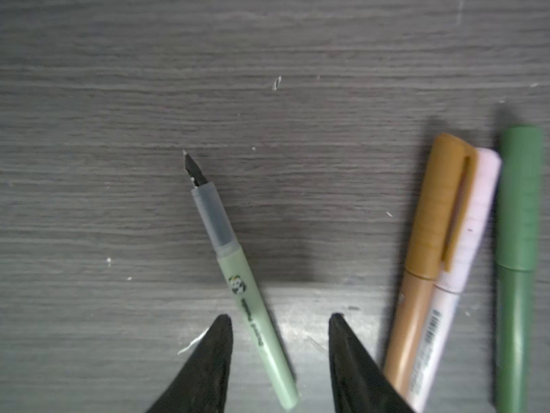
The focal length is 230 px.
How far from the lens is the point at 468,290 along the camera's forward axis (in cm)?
11.5

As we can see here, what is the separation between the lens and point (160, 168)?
0.107 metres

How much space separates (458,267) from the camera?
0.329 ft

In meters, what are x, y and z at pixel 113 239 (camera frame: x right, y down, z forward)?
(-0.078, 0.014, 0.113)

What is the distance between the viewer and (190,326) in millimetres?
120

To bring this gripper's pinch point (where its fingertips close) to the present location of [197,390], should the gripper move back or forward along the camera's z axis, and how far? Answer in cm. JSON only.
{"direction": "back", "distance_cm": 3.4}

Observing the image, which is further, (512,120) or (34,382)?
(34,382)

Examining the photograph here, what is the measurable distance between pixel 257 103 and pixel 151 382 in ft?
0.473

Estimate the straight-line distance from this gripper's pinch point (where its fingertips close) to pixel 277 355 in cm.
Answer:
2.6

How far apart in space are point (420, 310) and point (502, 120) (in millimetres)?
88

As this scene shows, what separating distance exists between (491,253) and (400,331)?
5.6cm

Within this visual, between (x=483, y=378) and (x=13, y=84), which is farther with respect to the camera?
(x=483, y=378)

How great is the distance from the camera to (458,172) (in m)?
0.094

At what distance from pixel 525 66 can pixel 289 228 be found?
12.3 centimetres

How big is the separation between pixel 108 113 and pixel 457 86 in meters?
0.156

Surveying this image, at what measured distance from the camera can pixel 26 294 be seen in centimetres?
11.8

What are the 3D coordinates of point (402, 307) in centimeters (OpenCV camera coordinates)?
(6.0, 4.4, 10.9)

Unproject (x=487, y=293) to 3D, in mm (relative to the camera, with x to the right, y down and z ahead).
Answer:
(106, 40, 115)

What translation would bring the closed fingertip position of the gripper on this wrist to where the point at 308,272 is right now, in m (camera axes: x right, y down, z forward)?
(0.016, -0.017, 0.018)

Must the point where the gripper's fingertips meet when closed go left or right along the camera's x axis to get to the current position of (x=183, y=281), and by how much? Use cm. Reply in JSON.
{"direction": "left", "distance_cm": 4.6}

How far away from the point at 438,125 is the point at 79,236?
0.175 m

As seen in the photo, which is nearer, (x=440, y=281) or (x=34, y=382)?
(x=440, y=281)

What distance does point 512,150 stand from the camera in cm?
9.4

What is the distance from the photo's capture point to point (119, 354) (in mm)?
123

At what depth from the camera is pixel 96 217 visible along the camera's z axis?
0.111 metres
